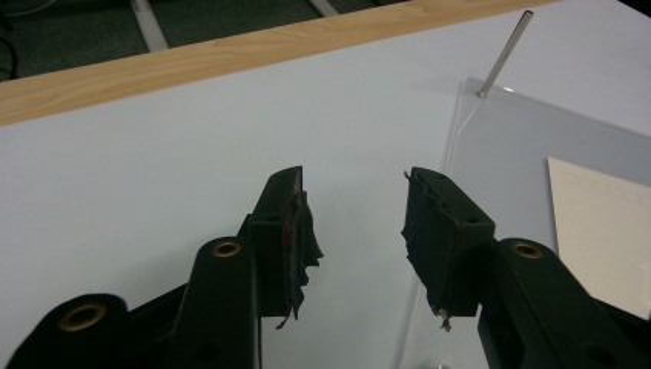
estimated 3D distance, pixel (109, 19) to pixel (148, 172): 153.8 centimeters
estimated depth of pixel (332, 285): 16.8 centimeters
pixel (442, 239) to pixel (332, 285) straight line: 10.1 centimeters
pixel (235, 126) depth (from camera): 22.5 centimeters
